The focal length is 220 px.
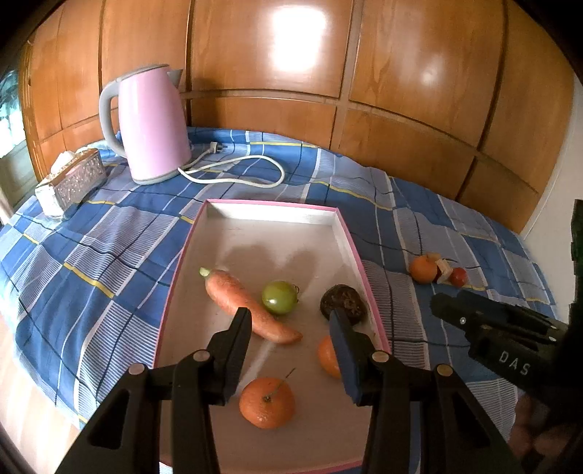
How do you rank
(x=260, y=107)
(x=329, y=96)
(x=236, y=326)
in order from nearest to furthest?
(x=236, y=326), (x=329, y=96), (x=260, y=107)

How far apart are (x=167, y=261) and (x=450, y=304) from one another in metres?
0.291

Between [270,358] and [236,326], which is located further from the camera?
[270,358]

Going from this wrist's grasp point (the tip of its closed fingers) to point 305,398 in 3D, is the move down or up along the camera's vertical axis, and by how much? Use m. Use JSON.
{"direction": "down", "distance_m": 0.083}

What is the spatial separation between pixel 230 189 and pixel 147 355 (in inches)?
11.59

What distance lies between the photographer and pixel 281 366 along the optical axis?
0.571ft

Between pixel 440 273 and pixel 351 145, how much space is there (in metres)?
0.364

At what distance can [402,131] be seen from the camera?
41.9 centimetres

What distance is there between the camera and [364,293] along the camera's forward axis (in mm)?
216

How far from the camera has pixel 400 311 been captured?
226 mm

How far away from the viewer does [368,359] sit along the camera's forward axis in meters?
0.075

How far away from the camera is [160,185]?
36.7 centimetres

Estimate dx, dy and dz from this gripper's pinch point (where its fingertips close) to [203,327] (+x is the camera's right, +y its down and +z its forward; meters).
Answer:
(-0.079, 0.033, 0.058)

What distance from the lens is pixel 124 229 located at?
10.74 inches

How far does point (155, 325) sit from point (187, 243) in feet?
0.308

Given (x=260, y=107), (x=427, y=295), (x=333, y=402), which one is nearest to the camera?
(x=333, y=402)

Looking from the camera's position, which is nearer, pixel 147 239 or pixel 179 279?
pixel 179 279

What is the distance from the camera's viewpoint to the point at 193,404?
0.169 feet

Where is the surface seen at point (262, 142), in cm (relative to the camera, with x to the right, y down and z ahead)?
(-6.2, -26.6, 48.2)

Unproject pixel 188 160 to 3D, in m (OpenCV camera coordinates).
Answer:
(-0.214, -0.198, 0.412)

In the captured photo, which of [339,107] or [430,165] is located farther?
[430,165]

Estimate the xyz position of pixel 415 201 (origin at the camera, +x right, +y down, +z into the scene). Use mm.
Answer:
(271, -112, 415)

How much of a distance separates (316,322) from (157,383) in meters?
0.166

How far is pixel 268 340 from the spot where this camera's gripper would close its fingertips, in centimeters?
7.5

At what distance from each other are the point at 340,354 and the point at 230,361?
48 mm

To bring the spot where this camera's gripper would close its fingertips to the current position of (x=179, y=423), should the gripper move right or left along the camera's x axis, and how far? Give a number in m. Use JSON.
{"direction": "left", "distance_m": 0.030}

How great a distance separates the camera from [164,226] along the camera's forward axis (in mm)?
285
